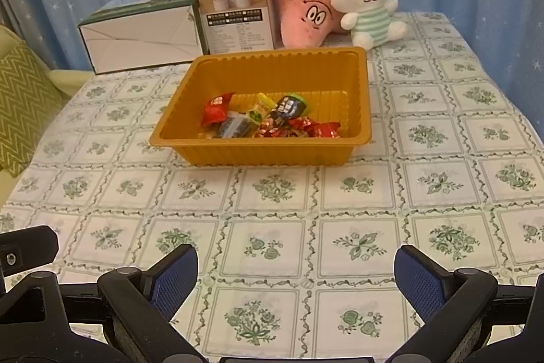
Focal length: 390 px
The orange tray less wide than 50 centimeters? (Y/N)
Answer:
Y.
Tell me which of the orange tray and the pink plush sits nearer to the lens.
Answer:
Out of the orange tray and the pink plush, closest to the camera is the orange tray.
